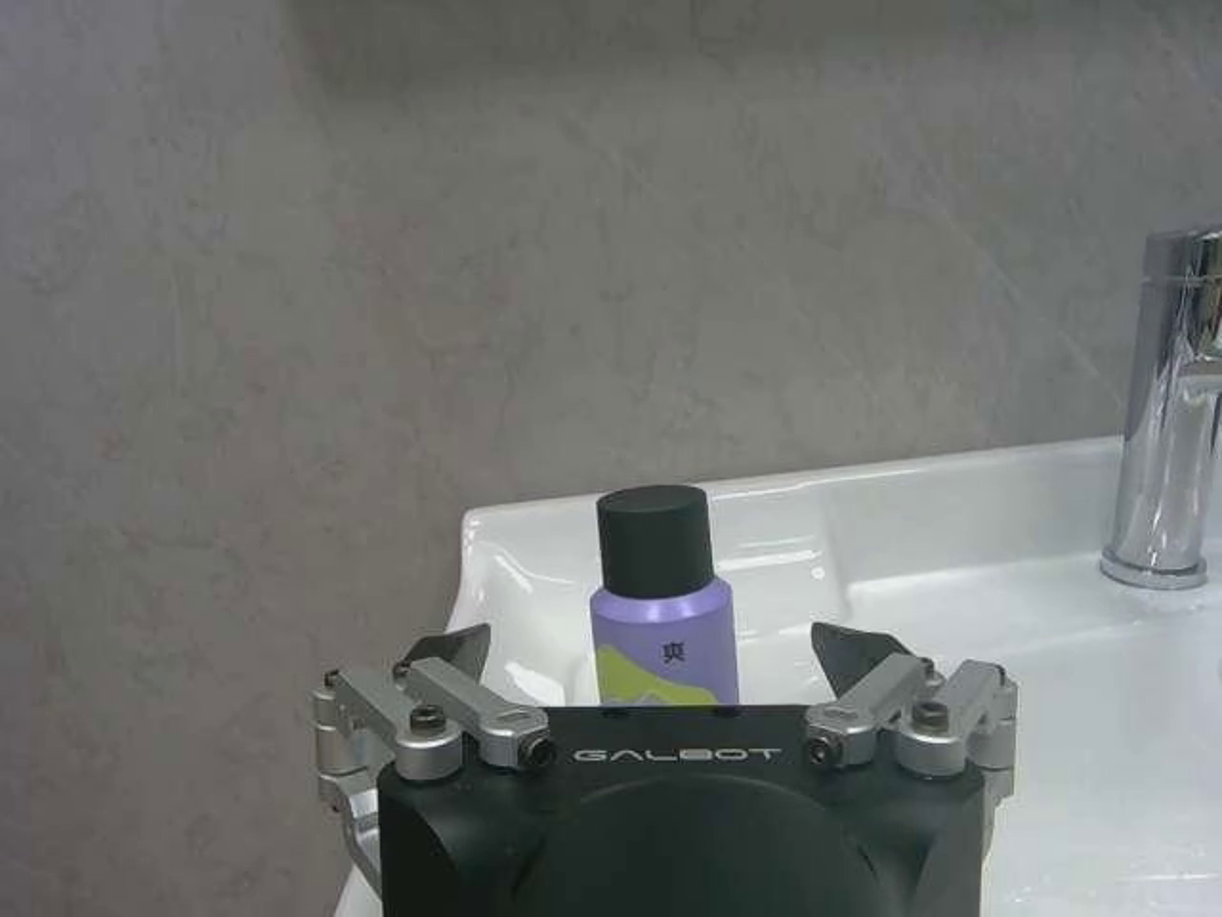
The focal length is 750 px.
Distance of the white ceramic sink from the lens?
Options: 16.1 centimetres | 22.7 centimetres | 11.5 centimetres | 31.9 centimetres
31.9 centimetres
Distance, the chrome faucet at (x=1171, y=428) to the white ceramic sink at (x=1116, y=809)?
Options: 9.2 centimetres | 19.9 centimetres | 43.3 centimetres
19.9 centimetres
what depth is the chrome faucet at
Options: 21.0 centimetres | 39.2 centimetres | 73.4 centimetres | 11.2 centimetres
39.2 centimetres
